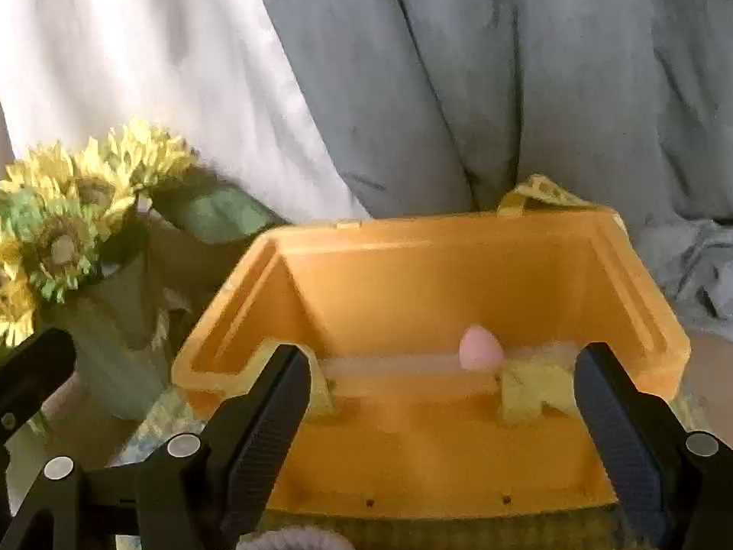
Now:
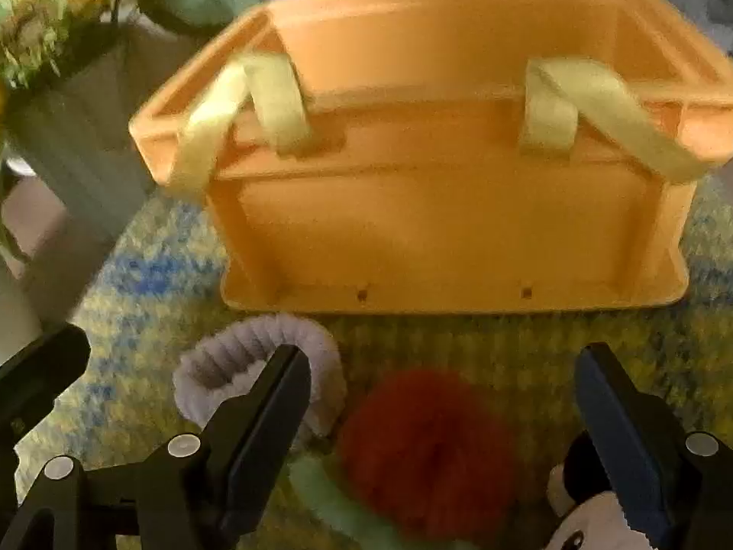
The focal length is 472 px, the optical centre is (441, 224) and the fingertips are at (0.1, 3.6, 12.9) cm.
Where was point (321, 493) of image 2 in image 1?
out of view
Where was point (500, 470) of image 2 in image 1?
out of view
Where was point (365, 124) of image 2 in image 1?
[375, 401]
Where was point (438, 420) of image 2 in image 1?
out of view
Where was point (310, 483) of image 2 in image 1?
out of view
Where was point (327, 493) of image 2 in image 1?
out of view
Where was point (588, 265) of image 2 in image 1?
[557, 477]
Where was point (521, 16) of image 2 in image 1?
[501, 252]
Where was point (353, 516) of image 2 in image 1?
out of view
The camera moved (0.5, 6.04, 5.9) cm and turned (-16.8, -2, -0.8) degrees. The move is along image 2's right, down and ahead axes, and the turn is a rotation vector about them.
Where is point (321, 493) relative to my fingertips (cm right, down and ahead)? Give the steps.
In image 1: out of view, so can't triangulate
Depth by eye: about 14.7 cm
Right of the camera: about -4.4 cm
Down from the camera: about 9.8 cm
Offset = (right, down, depth) - fingertips = (-4.4, 9.8, 14.7) - (0.1, 3.6, 12.9) = (-4.5, 6.2, 1.8) cm
Between the fingers? no
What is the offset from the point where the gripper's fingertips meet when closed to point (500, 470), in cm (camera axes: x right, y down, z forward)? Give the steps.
In image 1: out of view, so can't triangulate
Depth by eye: about 15.6 cm
Right of the camera: about 2.2 cm
Down from the camera: about 9.1 cm
Offset = (right, down, depth) - fingertips = (2.2, 9.1, 15.6) - (0.1, 3.6, 12.9) = (2.1, 5.5, 2.7) cm
Between the fingers? no
